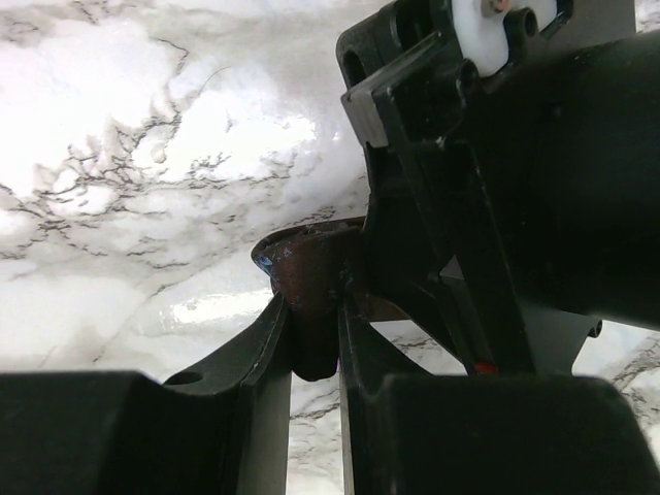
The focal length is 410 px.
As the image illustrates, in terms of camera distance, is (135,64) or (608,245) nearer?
(608,245)

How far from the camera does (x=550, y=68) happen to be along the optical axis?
7.0cm

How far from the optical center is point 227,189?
189 mm

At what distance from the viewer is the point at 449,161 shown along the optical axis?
6.1cm

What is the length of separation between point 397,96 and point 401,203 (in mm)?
62

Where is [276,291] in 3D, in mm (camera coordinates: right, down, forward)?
(-18, 13, 131)

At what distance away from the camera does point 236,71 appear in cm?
17.9

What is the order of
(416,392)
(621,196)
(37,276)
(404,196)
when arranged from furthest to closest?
(37,276) > (404,196) > (621,196) > (416,392)

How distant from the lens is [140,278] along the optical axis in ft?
0.649

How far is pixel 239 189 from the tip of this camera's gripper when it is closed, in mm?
73

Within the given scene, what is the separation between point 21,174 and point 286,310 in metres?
0.158

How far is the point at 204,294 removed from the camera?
199 millimetres

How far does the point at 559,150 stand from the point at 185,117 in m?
0.162

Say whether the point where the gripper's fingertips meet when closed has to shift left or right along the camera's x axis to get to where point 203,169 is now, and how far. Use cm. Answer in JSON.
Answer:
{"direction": "left", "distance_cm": 5.4}

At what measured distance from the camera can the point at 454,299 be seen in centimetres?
9.0

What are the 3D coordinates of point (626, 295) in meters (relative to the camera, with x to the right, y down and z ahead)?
(0.051, 0.007, 0.069)

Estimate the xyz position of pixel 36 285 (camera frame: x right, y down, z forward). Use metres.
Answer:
(-0.147, 0.016, 0.199)

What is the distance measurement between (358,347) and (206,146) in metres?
0.132

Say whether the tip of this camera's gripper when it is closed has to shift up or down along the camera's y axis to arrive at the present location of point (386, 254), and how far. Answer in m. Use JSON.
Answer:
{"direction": "up", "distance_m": 0.018}

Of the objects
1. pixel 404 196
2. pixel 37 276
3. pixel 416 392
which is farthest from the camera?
pixel 37 276

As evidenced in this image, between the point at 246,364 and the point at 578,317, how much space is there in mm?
76

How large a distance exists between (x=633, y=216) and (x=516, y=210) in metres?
0.017

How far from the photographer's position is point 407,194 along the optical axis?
0.338 ft

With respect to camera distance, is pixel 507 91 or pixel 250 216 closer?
pixel 507 91

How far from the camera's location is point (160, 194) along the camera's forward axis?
19.0 cm

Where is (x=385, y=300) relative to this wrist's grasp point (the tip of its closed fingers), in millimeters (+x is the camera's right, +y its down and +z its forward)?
(27, 0, 11)

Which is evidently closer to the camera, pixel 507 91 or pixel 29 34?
pixel 507 91
